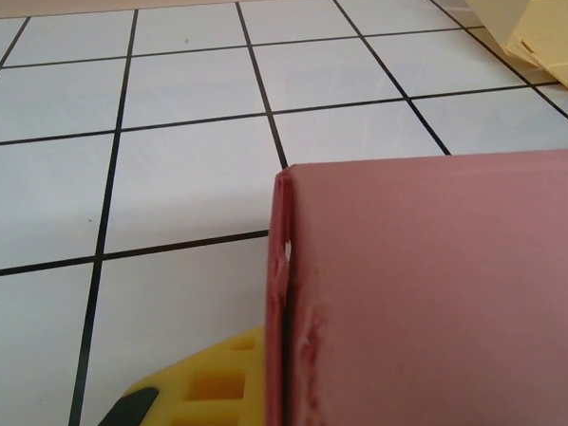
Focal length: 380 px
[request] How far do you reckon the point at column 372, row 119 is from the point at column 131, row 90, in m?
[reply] 0.174 m.
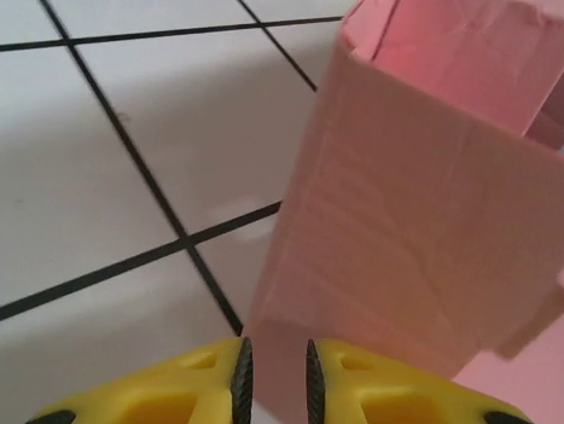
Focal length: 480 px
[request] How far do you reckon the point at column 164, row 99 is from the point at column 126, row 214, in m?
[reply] 0.058 m.
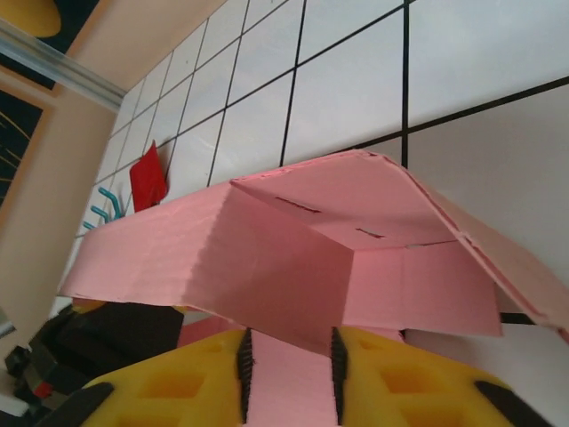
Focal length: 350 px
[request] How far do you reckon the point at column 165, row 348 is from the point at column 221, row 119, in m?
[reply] 0.240 m.
